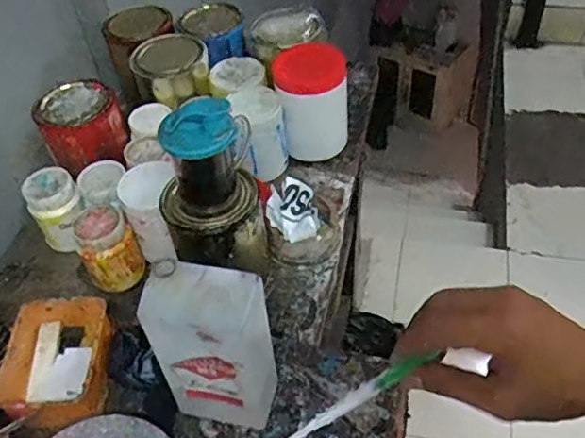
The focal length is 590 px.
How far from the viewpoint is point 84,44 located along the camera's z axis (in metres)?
1.064

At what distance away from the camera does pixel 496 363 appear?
36.4cm

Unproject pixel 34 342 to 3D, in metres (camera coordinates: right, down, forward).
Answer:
(-0.296, 0.141, 0.680)

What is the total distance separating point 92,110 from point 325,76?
0.307 meters

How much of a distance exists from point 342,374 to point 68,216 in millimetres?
393

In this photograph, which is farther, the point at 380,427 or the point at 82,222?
the point at 82,222

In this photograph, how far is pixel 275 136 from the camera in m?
0.813

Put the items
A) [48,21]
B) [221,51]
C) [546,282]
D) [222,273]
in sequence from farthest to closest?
[546,282], [48,21], [221,51], [222,273]

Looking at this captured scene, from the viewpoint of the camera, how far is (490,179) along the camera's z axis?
91.49 inches

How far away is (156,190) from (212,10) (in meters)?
0.363

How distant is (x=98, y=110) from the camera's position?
2.482ft

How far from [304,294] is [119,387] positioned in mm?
238

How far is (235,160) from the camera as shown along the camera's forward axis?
2.100 feet

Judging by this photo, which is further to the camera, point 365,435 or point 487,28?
point 487,28

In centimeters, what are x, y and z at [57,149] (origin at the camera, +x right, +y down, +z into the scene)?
(-30.6, -9.0, 76.9)

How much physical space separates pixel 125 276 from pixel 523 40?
7.066 feet

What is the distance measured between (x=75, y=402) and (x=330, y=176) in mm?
448

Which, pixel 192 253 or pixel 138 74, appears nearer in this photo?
pixel 192 253

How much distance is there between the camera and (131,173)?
2.401 ft

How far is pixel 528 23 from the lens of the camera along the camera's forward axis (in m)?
2.328

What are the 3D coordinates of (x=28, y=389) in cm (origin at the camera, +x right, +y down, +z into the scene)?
(-28.6, 18.5, 64.2)

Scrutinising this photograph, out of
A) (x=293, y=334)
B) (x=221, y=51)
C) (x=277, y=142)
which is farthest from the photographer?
(x=221, y=51)

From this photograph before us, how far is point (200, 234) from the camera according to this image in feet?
2.049
